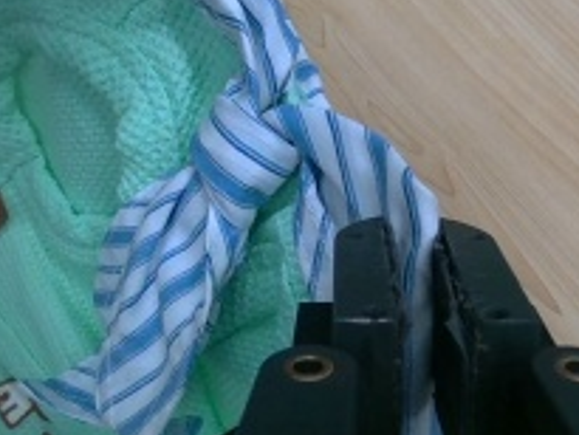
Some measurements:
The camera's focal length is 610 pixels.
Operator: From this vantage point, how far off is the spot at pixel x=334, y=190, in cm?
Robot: ~9.8 cm.
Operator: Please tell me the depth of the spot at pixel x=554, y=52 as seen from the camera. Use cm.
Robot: ~32.8 cm.
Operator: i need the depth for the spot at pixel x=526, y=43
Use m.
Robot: ~0.327 m.
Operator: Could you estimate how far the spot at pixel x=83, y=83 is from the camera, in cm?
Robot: ~14.3 cm.
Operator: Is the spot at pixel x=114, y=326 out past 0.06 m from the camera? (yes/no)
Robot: Yes.
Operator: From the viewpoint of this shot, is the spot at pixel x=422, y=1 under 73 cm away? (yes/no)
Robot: Yes.
